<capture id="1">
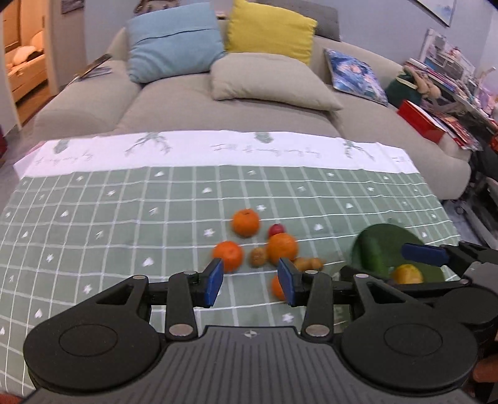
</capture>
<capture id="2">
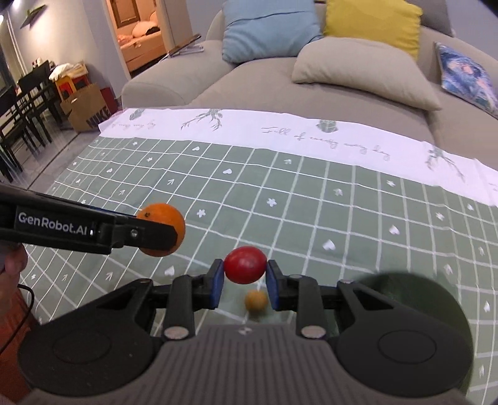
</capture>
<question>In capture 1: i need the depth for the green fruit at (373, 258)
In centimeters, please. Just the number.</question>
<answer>27.8</answer>
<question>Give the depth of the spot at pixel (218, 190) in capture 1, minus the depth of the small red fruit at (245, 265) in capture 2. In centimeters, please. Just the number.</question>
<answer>29.3</answer>
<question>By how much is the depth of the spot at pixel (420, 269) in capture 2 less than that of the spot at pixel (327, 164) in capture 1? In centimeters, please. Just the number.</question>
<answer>30.5</answer>
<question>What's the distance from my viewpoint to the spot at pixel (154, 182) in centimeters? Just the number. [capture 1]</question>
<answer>42.4</answer>
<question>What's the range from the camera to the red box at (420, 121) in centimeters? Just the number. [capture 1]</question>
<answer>86.0</answer>
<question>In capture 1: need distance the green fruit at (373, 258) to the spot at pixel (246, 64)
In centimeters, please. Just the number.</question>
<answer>77.3</answer>
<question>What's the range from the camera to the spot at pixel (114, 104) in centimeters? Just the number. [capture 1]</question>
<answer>62.3</answer>
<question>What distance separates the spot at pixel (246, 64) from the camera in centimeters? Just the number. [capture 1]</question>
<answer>73.7</answer>
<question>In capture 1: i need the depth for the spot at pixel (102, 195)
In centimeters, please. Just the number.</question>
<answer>38.3</answer>
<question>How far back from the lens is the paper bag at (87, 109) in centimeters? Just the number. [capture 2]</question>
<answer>144.7</answer>
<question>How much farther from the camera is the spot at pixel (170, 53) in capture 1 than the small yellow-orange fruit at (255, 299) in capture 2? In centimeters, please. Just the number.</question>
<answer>53.9</answer>
